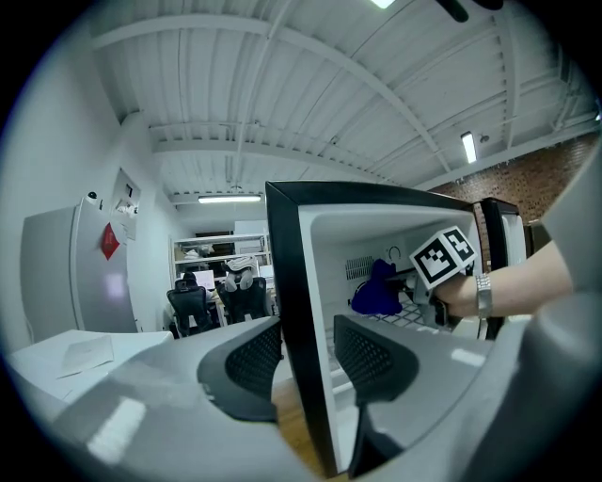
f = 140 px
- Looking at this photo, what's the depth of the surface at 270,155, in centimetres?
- About 191 centimetres
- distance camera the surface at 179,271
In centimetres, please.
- About 233 centimetres
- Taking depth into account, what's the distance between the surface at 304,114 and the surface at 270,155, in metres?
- About 0.77 metres
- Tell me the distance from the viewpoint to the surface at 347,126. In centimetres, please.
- About 165 centimetres
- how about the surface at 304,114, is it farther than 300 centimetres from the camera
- No
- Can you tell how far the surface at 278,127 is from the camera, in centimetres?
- About 158 centimetres
